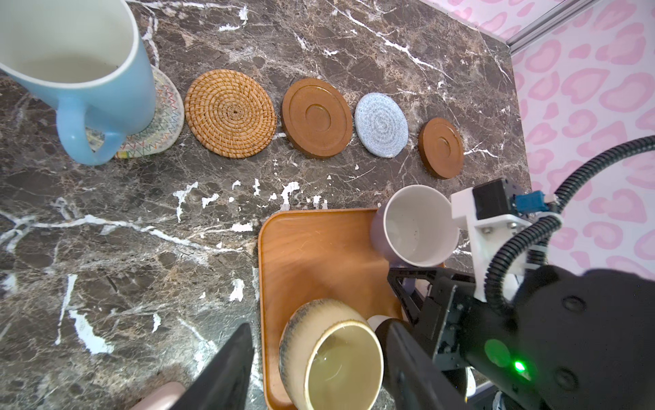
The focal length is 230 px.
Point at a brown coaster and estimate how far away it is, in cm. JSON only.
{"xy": [317, 117], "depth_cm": 33.2}
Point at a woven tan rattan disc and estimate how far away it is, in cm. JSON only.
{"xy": [228, 104], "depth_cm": 28.4}
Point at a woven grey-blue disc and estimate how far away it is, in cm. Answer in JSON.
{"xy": [380, 123], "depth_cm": 38.0}
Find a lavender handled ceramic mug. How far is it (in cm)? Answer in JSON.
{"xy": [415, 232], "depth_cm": 33.6}
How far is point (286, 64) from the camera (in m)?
0.330
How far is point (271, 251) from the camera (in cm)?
28.4
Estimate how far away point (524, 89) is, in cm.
64.0
